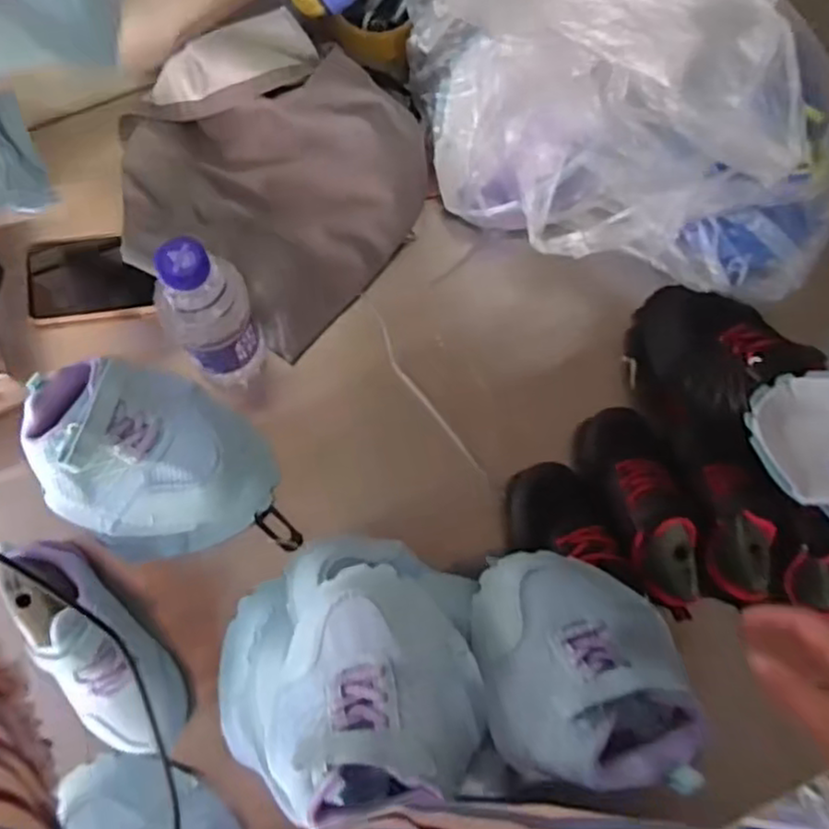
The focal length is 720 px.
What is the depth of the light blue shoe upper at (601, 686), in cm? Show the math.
Edge pixels: (583, 561), (585, 789)
Actual span: about 14.8 cm
Apparent span = sqrt((585 - 583)^2 + (789 - 561)^2) = 228 px
Depth = focal length * actual span / apparent span = 720 * 14.8 / 228 = 46.7 cm
